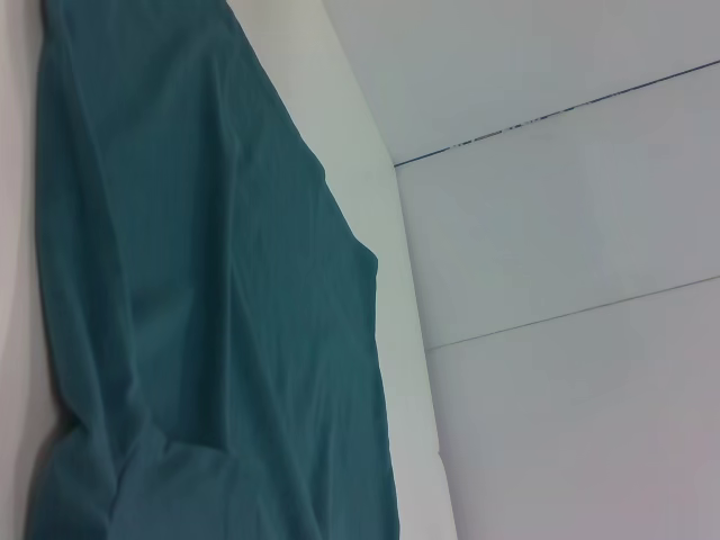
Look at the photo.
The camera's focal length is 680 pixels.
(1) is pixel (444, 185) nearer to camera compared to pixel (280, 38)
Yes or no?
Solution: no
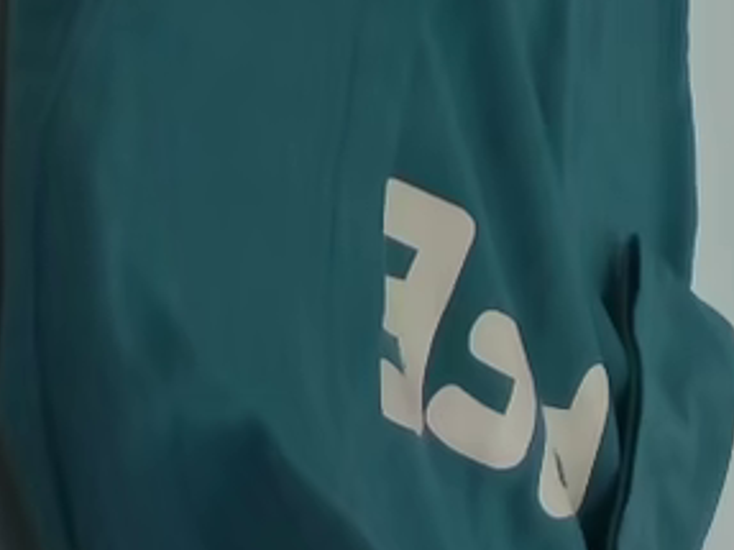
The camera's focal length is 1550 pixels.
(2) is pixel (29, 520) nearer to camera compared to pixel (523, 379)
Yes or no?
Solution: yes
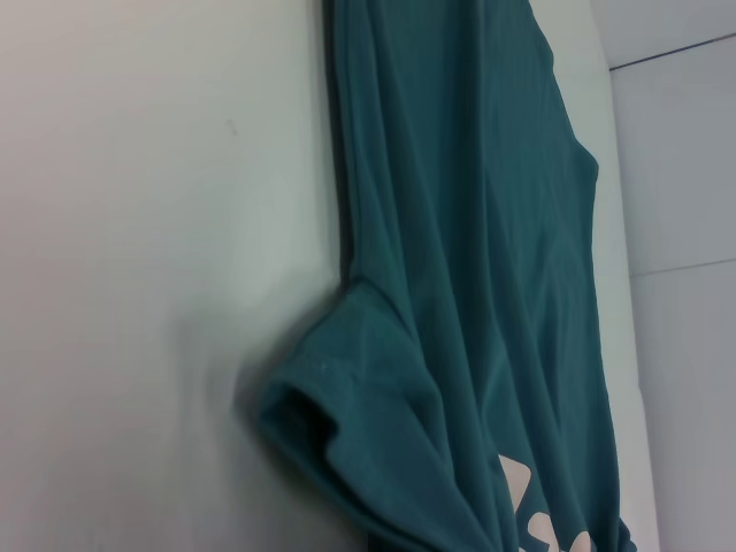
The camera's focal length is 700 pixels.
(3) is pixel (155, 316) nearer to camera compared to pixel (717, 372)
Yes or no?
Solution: yes
